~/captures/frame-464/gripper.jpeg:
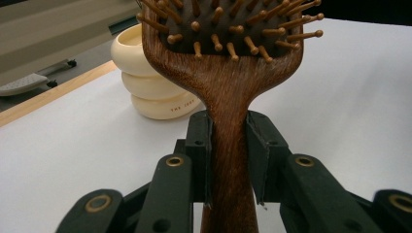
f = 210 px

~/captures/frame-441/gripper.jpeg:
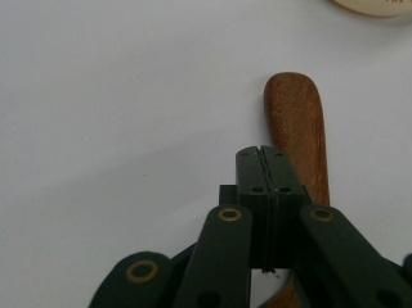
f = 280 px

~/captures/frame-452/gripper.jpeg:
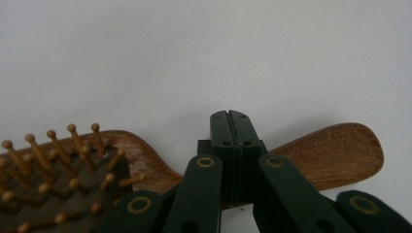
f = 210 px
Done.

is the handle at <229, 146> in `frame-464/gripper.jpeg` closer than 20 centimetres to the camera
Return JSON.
{"value": true}
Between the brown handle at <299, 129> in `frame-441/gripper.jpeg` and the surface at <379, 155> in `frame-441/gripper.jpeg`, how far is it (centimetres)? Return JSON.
{"value_cm": 5.2}
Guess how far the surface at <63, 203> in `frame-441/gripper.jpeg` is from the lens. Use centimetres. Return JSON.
{"value_cm": 13.9}
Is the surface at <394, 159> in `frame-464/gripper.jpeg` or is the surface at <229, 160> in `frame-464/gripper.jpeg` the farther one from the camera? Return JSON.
{"value": "surface at <394, 159> in `frame-464/gripper.jpeg`"}
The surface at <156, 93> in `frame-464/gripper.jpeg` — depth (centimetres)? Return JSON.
{"value_cm": 24.0}
